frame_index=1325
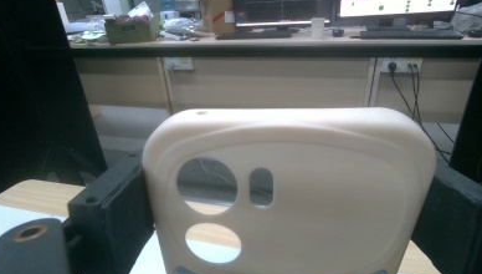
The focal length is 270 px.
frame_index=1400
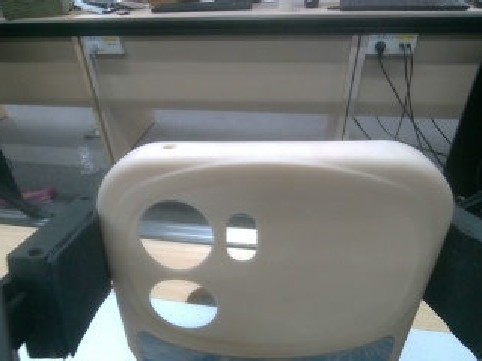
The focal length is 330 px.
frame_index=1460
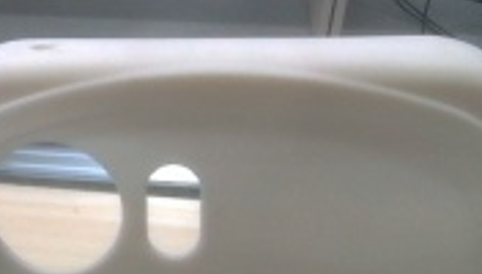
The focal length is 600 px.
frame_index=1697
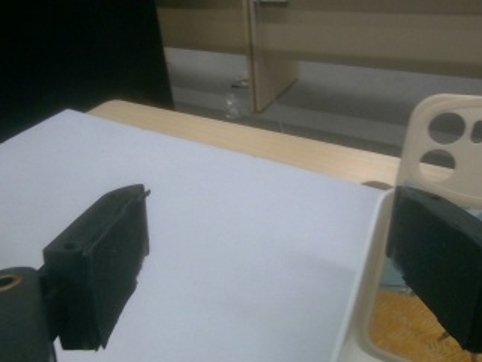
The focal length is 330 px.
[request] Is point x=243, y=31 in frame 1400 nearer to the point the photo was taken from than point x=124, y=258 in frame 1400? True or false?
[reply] false
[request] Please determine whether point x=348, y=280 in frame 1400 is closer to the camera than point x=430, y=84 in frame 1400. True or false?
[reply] true
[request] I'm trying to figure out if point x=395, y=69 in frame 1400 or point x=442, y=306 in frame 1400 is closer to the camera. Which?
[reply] point x=442, y=306 in frame 1400
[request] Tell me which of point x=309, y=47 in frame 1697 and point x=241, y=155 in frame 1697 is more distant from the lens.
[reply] point x=309, y=47 in frame 1697
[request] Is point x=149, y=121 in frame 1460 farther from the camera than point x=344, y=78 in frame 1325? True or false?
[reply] false
